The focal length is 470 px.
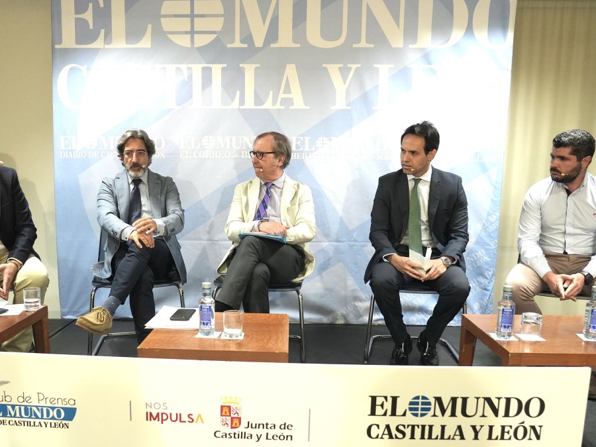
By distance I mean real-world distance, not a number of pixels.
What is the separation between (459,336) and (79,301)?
9.39 ft

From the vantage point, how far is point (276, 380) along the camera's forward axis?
1.09 m

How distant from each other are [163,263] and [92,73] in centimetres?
157

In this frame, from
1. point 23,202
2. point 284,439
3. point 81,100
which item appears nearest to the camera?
point 284,439

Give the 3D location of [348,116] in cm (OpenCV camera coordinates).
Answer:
(37, -78, 348)

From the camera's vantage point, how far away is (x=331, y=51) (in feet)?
11.2

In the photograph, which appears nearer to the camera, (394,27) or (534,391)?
(534,391)

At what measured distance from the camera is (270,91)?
343cm

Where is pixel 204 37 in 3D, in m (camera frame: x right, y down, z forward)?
(-0.68, -1.35, 3.37)

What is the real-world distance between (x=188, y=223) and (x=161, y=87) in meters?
1.02

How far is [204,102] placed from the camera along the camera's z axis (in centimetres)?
343

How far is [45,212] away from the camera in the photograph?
361 cm

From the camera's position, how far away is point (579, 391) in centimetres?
113

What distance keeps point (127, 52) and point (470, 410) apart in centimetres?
325

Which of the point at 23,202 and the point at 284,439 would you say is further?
the point at 23,202

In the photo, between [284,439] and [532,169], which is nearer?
[284,439]

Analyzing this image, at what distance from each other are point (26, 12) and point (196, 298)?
2496mm

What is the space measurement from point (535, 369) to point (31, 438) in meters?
1.20

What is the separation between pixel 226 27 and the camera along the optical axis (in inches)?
132

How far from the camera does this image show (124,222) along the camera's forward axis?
297cm

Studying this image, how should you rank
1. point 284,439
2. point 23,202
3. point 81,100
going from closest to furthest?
point 284,439, point 23,202, point 81,100

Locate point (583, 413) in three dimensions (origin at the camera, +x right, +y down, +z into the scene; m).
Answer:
(0.65, 0.44, 1.13)

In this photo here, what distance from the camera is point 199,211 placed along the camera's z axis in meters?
3.53
